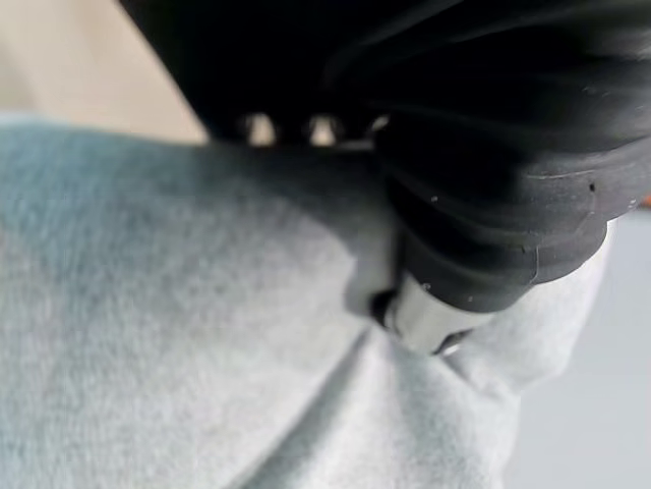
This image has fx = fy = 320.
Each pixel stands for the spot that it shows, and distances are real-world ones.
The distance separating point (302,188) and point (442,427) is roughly 8.7cm.
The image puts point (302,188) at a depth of 7.5cm.
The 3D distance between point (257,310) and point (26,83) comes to 16.5cm.
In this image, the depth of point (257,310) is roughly 7.4cm.
